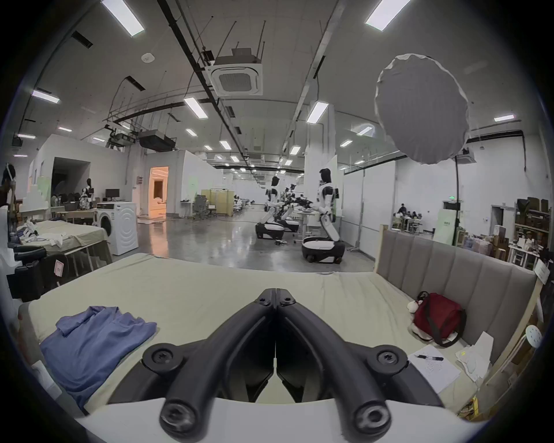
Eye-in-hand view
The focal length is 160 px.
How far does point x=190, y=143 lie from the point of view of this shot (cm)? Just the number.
696

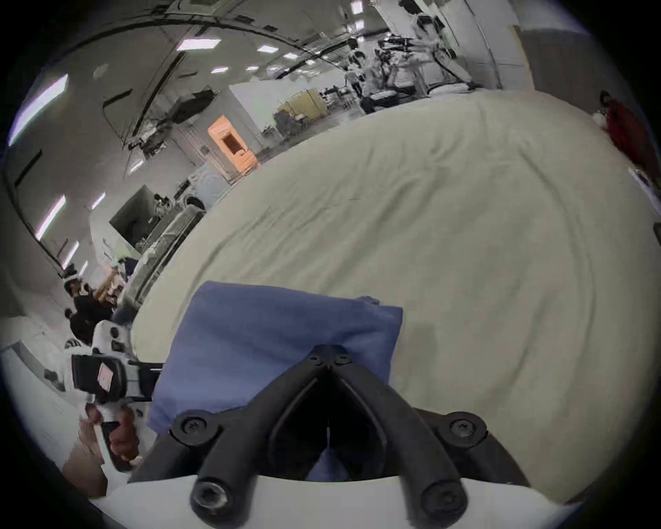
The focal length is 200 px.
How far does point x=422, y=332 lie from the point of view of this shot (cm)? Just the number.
12

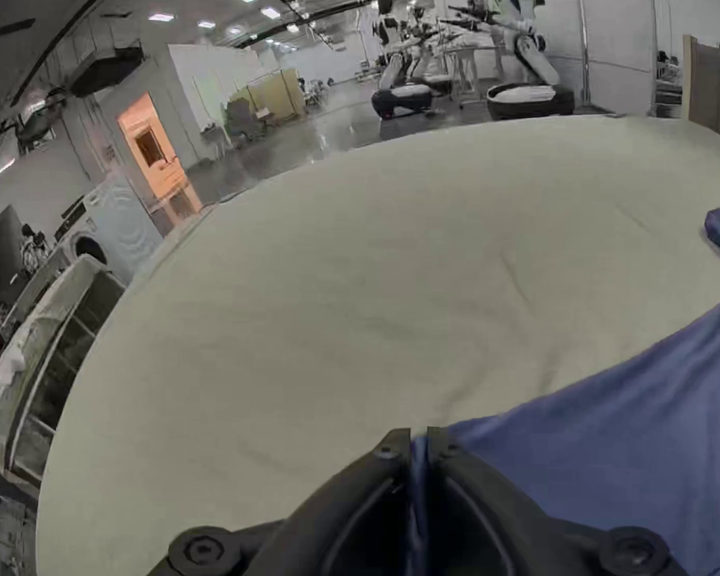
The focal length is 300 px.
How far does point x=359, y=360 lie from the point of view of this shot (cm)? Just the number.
26

